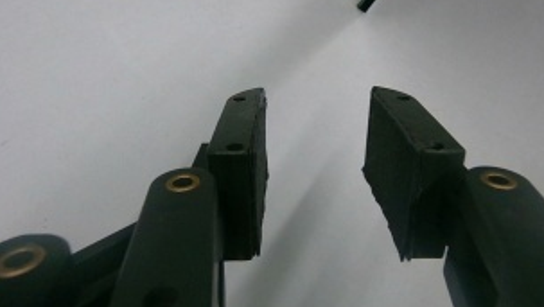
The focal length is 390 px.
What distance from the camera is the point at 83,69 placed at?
0.16m

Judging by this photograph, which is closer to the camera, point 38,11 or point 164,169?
point 164,169

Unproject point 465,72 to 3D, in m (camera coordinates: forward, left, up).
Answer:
(0.174, -0.090, 0.037)

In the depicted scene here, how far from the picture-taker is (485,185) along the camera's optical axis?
2.86 inches

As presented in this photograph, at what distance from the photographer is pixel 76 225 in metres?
0.13

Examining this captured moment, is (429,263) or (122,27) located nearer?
(429,263)

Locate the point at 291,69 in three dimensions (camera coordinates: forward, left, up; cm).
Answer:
(16.7, -0.9, 3.7)

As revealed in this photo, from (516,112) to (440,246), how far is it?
0.11m

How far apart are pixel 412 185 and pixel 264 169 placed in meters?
0.04

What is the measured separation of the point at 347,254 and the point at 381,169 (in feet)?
0.14

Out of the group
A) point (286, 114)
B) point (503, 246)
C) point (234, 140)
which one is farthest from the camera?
point (286, 114)

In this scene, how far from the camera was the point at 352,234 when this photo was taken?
13.5cm

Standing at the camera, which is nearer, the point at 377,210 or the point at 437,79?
the point at 377,210

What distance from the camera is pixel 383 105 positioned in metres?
0.10

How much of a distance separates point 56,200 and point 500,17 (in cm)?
21.7

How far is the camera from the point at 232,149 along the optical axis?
0.09m

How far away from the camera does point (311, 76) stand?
0.17m

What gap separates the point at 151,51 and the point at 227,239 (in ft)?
0.36

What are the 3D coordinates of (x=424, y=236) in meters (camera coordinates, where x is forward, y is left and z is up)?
(0.084, -0.033, -0.018)

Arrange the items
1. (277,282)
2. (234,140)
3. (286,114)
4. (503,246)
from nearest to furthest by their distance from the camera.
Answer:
1. (503,246)
2. (234,140)
3. (277,282)
4. (286,114)

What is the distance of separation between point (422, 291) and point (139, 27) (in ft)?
0.51

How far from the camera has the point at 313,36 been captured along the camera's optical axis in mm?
177

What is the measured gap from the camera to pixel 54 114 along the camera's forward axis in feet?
0.49
